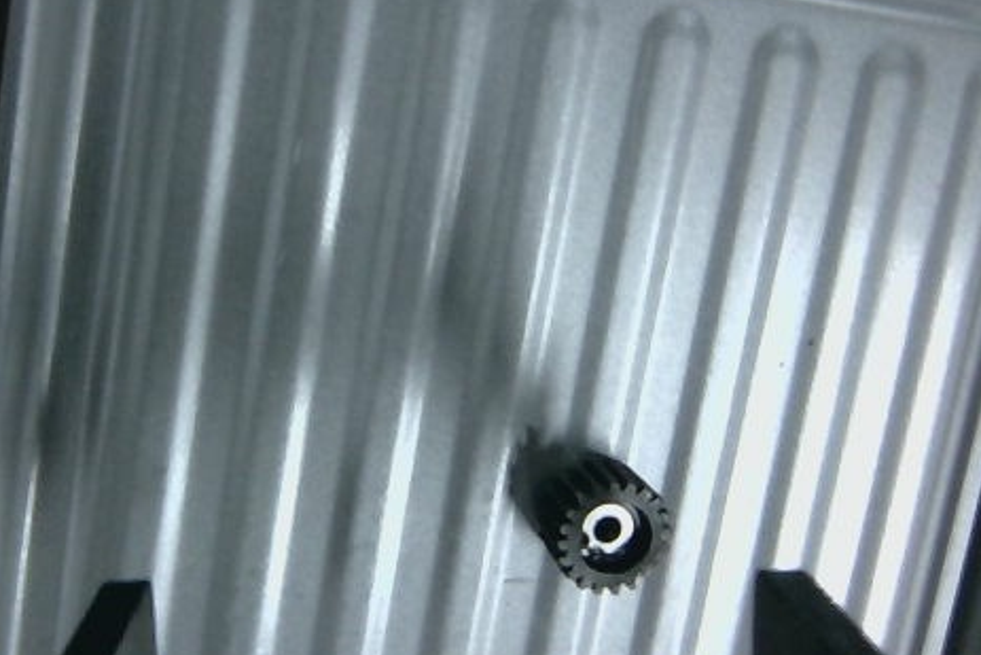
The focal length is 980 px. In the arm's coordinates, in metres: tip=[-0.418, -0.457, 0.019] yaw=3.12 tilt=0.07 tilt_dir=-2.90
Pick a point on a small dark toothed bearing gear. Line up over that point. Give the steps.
Small dark toothed bearing gear: at (604, 524)
Spot straight below the gripper: (433, 553)
Offset right in the picture ≈ 0.029 m
Offset up in the picture ≈ 0.008 m
Picture right, in the arm's axes = (cos(yaw), sin(yaw)) = (cos(3.12), sin(3.12)) = (-1.000, 0.022)
Picture up, in the arm's axes = (-sin(yaw), cos(yaw)) = (-0.022, -1.000)
Move = offset right × picture right + offset up × picture up = 0.029 × (-1.000, 0.022) + 0.008 × (-0.022, -1.000) = (-0.029, -0.007) m
New position = tip + move = (-0.418, -0.457) + (-0.029, -0.007) = (-0.447, -0.464) m
Distance to move = √((-0.029)² + (-0.007)²) = 0.030 m
Lined up before the move (within 0.02 m)? 0.030 ≥ 0.02, so no
